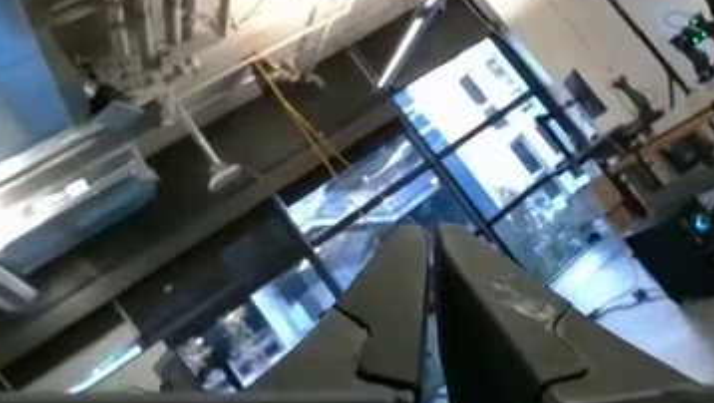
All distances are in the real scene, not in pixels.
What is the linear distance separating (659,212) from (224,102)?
3.107m

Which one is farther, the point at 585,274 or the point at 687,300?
the point at 585,274

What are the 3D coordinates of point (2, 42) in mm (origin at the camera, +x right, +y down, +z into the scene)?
(-1350, -609, 2468)

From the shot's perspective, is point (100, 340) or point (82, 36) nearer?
point (82, 36)

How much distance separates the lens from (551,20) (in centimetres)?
460.3

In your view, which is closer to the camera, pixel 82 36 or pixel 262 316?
pixel 82 36

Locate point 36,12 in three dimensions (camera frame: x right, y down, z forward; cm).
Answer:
(-148.3, -87.8, 298.4)

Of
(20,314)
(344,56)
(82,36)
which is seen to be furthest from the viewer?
(344,56)

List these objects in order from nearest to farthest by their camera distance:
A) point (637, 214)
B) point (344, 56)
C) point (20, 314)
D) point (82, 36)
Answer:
1. point (82, 36)
2. point (637, 214)
3. point (20, 314)
4. point (344, 56)

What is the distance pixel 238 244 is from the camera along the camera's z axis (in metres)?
4.815

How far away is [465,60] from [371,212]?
1.392 metres

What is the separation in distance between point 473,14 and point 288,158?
6.018 ft

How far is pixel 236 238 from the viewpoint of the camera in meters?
4.825

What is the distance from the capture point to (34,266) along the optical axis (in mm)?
4507

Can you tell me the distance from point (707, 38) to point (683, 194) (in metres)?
0.854

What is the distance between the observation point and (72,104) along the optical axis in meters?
3.300

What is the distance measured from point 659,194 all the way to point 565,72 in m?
1.350

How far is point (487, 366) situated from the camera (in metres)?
0.076

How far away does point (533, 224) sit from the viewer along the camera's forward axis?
4.802 meters

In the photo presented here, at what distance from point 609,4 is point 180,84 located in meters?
2.952

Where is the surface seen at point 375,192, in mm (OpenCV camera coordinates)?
(150, -78, 4933)

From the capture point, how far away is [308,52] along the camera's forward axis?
494.7 centimetres

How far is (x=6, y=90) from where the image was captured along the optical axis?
2.776 meters
